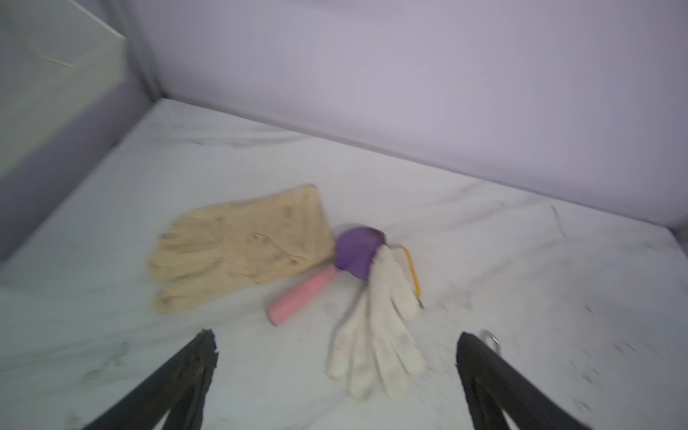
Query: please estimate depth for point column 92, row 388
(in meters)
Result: about 0.253 m
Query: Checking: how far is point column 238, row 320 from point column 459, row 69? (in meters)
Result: about 0.475 m
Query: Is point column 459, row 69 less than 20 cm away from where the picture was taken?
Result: no
